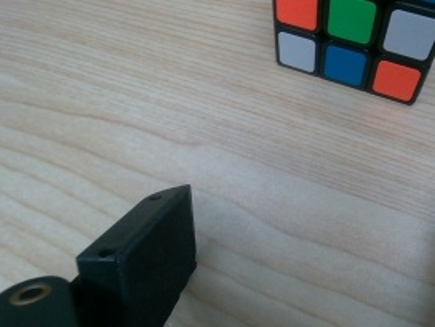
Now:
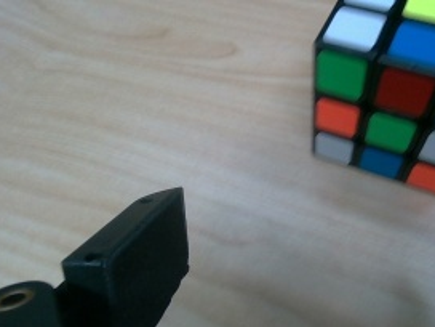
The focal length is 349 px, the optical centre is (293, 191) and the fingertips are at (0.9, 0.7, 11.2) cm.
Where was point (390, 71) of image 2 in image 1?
out of view
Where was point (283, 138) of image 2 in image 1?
[248, 50]
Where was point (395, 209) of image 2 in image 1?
[360, 116]
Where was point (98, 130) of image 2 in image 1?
[52, 38]
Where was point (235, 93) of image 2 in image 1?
[200, 7]
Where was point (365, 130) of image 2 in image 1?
[326, 17]
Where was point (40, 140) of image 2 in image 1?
out of view
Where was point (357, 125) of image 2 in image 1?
[318, 12]
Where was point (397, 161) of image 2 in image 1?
[361, 59]
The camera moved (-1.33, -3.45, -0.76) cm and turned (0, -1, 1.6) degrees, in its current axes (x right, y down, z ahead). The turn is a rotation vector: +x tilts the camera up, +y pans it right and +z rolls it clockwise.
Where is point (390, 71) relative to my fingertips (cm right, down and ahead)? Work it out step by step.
In image 1: out of view, so can't triangulate
Depth ~ 9.5 cm
Right of the camera = (x - centre x) * depth / focal length = (390 - 293) * 9.5 / 349 = 2.6 cm
Down from the camera = (y - centre y) * depth / focal length = (71 - 191) * 9.5 / 349 = -3.3 cm
From the fingertips = (right, down, depth) - fingertips = (2.6, -3.3, 9.5) - (0.9, 0.7, 11.2) = (1.7, -4.0, -1.7) cm
Between the fingers? no
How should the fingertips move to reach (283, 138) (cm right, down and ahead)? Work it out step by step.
In image 1: (248, 50)
Lens distortion: small
Without the rotation = (248, 50) rotated by (0, 1, -1.6) degrees = (250, 52)
Disparity in y = 52 - 138 = -86 px
Pixels from centre = 52 - 191 = -139 px
Depth = (focal length * move down - pixels from centre * move ahead) / disparity = (349 * (-3.45) - (-139) * (-0.76)) / (-86) = (-1204.05 - 105.64) / (-86) = -1309.69 / (-86) = 15.2 cm
Right of the camera = (x - centre x) * depth / focal length = (283 - 293) * 15.2 / 349 = -0.4 cm
Down from the camera = (y - centre y) * depth / focal length = (138 - 191) * 15.2 / 349 = -2.3 cm
From the fingertips = (right, down, depth) - fingertips = (-0.4, -2.3, 15.2) - (0.9, 0.7, 11.2) = (-1.3, -3.0, 4.0) cm
Between the fingers? no
